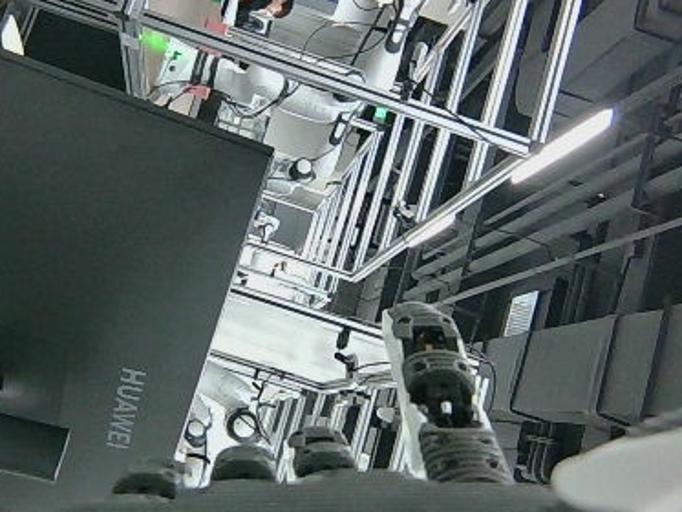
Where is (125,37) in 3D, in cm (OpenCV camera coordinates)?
(-60.2, -61.1, 233.5)

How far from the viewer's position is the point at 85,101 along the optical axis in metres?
0.483

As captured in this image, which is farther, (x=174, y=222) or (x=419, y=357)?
(x=174, y=222)

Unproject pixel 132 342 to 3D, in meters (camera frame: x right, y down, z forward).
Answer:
(-0.148, 0.062, 0.591)

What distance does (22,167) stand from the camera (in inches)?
20.16

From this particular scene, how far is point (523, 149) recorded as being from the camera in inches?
93.34

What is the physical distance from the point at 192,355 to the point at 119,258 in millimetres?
94

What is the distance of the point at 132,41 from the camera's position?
2351 mm

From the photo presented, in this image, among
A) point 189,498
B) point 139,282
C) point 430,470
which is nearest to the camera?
point 189,498

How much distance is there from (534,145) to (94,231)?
1.979m

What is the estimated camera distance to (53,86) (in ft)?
1.576

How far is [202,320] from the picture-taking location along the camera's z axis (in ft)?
1.881

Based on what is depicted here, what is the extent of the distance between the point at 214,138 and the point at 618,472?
16.69 inches

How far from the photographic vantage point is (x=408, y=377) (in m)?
0.207

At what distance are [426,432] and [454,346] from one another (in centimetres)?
3.3

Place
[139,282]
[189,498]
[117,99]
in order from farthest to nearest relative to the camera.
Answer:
[139,282]
[117,99]
[189,498]

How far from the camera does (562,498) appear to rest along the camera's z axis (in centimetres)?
8.6

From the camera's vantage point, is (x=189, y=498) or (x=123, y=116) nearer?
(x=189, y=498)

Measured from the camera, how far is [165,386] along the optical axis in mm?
617

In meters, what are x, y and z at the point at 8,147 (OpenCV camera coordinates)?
(-0.203, -0.067, 0.504)

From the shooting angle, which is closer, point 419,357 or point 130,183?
point 419,357

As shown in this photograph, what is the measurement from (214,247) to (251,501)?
44.4 cm

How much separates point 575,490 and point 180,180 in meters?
0.443
